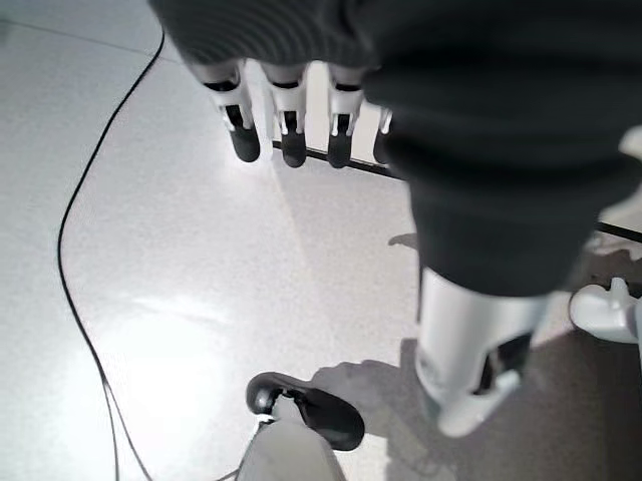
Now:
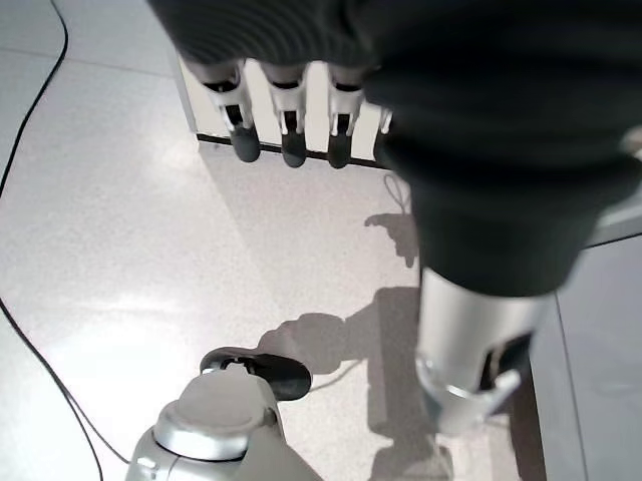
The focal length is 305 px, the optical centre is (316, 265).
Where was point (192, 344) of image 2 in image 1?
[240, 362]
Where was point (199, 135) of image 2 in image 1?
[274, 142]
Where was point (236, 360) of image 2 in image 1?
[285, 392]
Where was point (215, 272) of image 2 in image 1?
[272, 286]
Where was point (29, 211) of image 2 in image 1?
[106, 202]
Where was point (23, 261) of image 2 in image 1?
[93, 249]
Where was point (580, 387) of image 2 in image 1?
out of view
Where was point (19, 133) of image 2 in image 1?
[108, 125]
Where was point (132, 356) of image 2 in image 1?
[179, 363]
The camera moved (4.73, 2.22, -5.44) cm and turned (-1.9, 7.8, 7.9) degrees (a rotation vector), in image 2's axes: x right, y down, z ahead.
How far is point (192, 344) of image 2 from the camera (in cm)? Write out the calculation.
In image 1: (240, 362)
Lens distortion: small
With the camera's turn undone = (240, 362) rotated by (1.9, -7.8, -7.9) degrees = (209, 367)
Shift in y = 367 - 344 = 23 px
Pixels from centre = 367 - 265 = 102 px
Depth = (focal length × move down - pixels from centre × move ahead) / shift = (305 × 2.22 - 102 × (-5.44)) / 23 = (677.1 - (-554.88)) / 23 = 1231.98 / 23 = 53.6 cm
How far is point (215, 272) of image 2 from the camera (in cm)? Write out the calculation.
In image 1: (272, 286)
Lens distortion: small
With the camera's turn undone = (272, 286) rotated by (1.9, -7.8, -7.9) degrees = (232, 285)
Shift in x = 232 - 215 = 17 px
Pixels from centre = 232 - 316 = -84 px
Depth = (focal length × move right - pixels from centre × move ahead) / shift = (305 × 4.73 - (-84) × (-5.44)) / 17 = (1442.65 - 456.96) / 17 = 985.69 / 17 = 58.0 cm
